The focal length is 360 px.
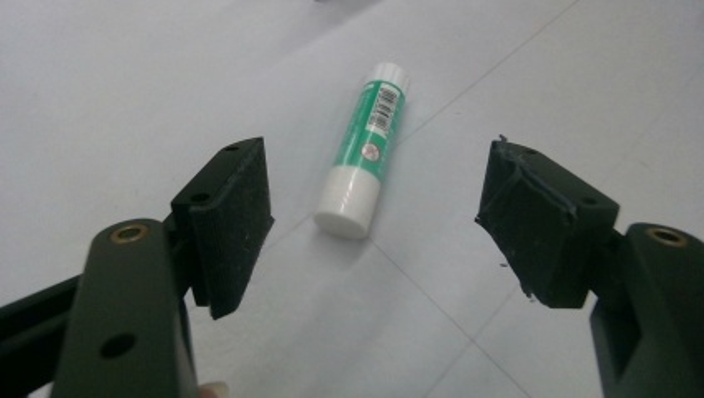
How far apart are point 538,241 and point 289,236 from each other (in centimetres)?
11.7

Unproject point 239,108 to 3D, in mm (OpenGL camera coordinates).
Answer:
(-65, 53, -209)

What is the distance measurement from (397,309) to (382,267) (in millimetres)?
20

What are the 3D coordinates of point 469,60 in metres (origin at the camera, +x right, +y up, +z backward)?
(0.075, 0.090, -0.232)

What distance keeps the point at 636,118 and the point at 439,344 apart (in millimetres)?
183

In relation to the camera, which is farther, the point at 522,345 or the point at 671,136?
the point at 671,136

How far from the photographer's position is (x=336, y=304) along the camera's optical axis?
0.526 ft

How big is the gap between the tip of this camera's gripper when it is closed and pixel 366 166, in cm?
5.8

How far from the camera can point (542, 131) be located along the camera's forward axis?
20.7cm

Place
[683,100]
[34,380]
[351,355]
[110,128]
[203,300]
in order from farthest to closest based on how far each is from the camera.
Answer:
[683,100]
[110,128]
[351,355]
[203,300]
[34,380]

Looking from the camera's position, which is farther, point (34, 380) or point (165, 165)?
point (165, 165)

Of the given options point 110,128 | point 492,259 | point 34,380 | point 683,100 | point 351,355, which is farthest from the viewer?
point 683,100

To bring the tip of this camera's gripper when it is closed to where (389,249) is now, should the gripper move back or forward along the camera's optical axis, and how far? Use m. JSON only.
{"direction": "forward", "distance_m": 0.065}

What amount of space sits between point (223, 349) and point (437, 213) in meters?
0.12

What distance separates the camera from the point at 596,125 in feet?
0.69

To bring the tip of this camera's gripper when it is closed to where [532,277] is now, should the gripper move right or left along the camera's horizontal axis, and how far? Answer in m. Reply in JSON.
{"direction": "right", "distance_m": 0.039}

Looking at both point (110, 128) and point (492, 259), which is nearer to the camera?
point (492, 259)

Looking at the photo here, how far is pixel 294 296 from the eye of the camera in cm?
16.2

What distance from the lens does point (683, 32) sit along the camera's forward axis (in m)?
0.25

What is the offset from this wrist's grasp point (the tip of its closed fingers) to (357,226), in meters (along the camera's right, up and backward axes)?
(-0.002, -0.017, -0.051)

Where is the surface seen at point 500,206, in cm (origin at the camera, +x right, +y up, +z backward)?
(4.0, -0.2, -9.8)

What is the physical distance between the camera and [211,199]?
0.08 m

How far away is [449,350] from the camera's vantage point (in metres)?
0.15

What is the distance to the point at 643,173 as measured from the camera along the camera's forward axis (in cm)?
19.6

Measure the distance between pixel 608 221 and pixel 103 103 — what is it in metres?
0.25

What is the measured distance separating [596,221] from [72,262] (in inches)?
8.02

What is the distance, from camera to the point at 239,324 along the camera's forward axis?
0.15 m
